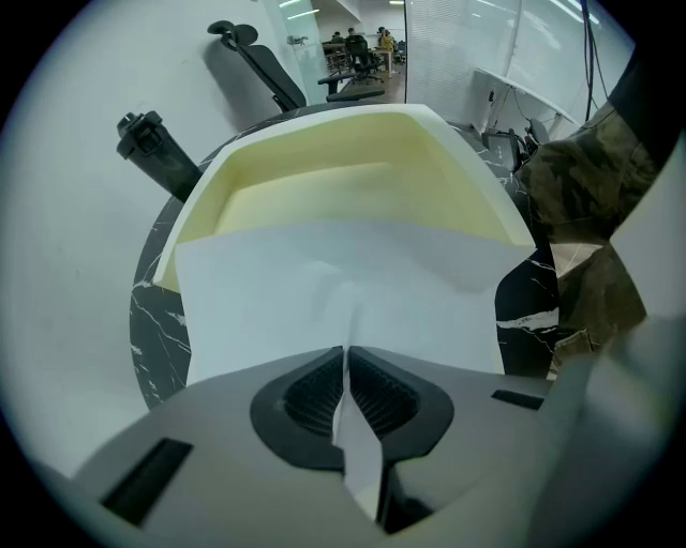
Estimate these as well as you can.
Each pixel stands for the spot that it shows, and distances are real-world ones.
the point at (436,182) distance from the point at (311,197): 15.3 cm
the point at (338,179) depth estimate: 19.1 cm
open pale-yellow card folder position in the image: (321,177)
